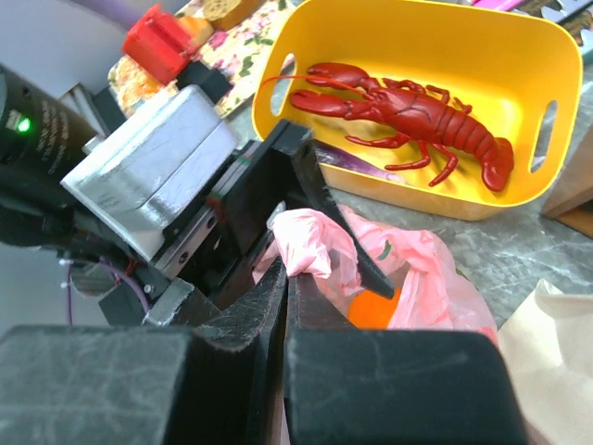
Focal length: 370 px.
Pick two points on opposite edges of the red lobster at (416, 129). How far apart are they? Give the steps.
Actual span: about 27.0 cm
Opposite edges: (308, 90), (513, 165)
Span in the image = sqrt((513 - 308)^2 + (165 - 90)^2) = 218 px
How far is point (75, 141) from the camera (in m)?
0.167
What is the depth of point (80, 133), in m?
0.171
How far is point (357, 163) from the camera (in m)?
0.448
